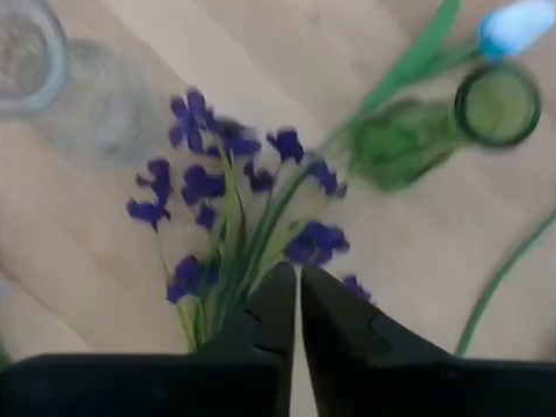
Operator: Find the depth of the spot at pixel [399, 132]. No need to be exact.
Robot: 11 inches.
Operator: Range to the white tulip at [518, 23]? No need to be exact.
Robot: 10 inches.
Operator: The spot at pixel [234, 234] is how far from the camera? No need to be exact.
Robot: 11 inches.
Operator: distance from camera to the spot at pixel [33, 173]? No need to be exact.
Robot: 10 inches.
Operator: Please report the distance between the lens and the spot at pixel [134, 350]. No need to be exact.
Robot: 11 inches.
